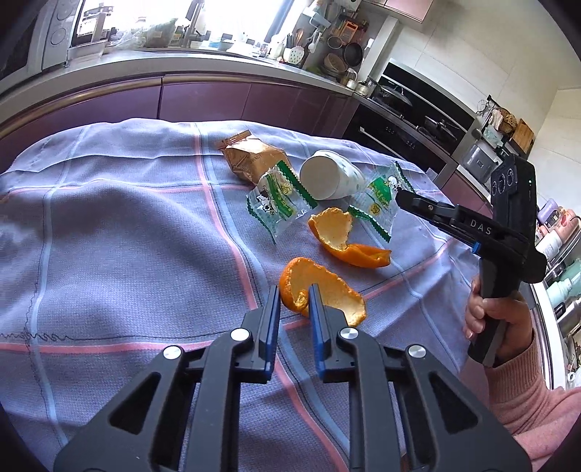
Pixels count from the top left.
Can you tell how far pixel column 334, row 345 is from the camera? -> 0.076 metres
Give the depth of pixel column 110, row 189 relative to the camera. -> 0.135 metres
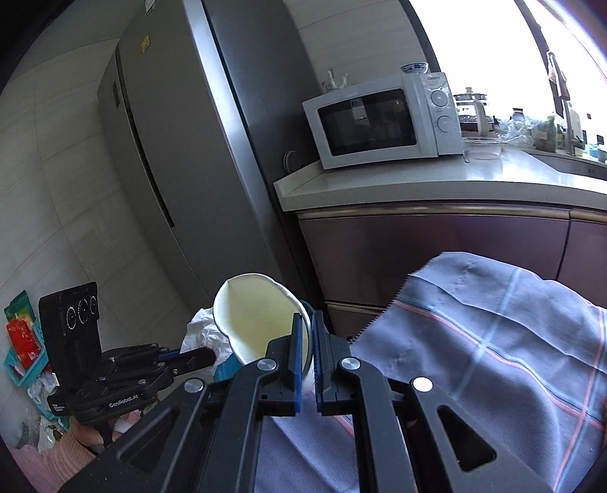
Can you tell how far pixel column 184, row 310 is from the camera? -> 1.322 metres
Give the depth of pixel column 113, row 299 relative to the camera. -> 0.940 metres
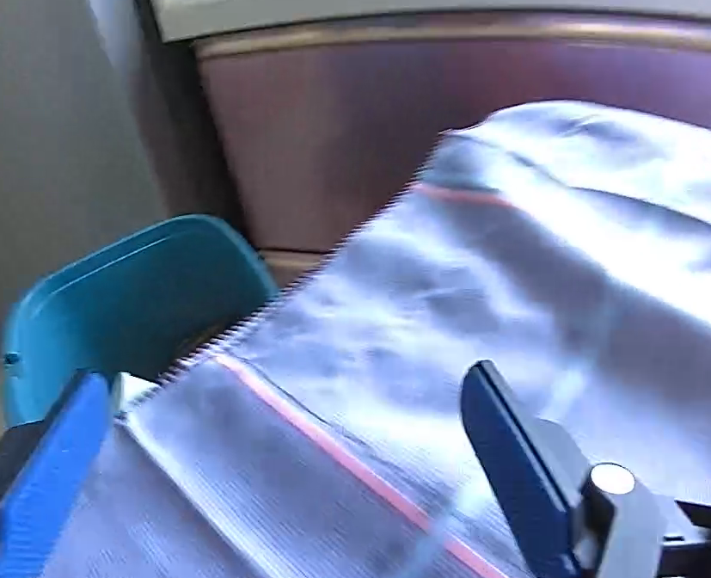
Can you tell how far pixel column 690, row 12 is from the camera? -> 0.390 metres
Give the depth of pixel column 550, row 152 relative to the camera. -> 0.300 metres
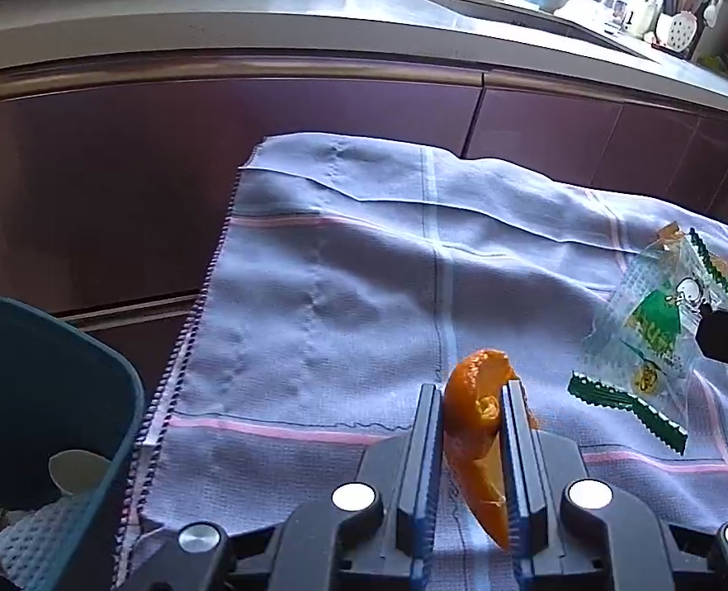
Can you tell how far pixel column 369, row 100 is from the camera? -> 0.596 metres
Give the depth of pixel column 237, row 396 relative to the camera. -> 0.217 metres
